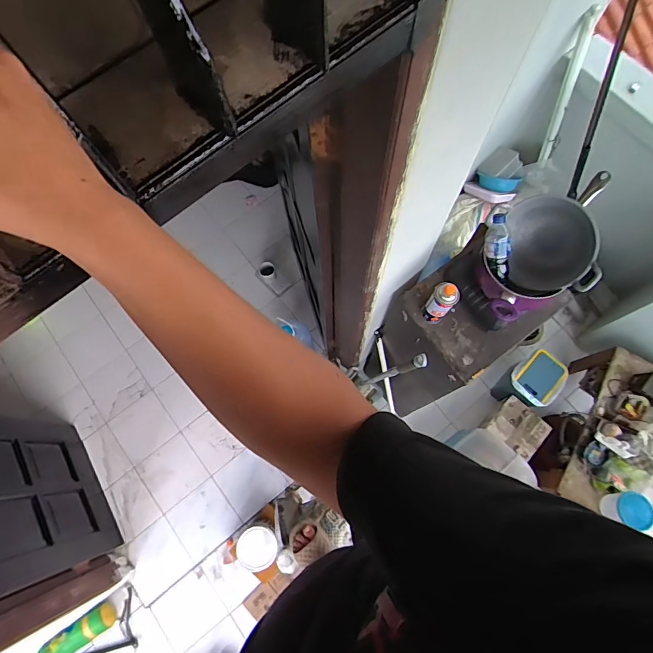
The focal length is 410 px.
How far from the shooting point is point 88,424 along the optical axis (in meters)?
2.198

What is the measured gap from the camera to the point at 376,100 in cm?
52.1

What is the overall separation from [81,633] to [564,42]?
3.488 meters

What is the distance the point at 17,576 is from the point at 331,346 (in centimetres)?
146.5

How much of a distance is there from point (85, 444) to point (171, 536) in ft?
2.177

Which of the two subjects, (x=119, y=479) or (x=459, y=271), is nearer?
(x=459, y=271)

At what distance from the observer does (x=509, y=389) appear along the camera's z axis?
217.5cm

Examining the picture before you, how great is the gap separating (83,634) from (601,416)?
2.866 m

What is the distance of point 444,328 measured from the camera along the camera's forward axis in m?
1.249

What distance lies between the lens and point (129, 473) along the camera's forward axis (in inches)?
85.72

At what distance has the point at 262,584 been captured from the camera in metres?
2.064

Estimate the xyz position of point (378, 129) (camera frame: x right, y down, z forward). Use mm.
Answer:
(70, -267, 560)

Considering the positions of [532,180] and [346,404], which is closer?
[346,404]

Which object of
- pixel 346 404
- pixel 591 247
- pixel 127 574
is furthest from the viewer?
pixel 127 574

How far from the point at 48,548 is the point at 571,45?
3.072 metres

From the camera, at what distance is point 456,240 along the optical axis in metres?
2.145

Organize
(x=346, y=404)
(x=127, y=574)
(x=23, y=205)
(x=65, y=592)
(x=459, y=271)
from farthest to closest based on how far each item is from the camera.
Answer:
1. (x=127, y=574)
2. (x=65, y=592)
3. (x=459, y=271)
4. (x=346, y=404)
5. (x=23, y=205)

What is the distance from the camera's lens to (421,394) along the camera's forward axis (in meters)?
1.654

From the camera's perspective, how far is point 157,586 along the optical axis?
207.1cm

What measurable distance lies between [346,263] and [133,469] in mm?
1829

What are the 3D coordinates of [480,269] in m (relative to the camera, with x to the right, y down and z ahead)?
(0.427, -0.157, 1.145)

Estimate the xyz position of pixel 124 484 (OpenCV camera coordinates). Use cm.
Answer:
(-104.6, 82.0, 214.2)

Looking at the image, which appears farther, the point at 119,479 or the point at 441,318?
the point at 119,479
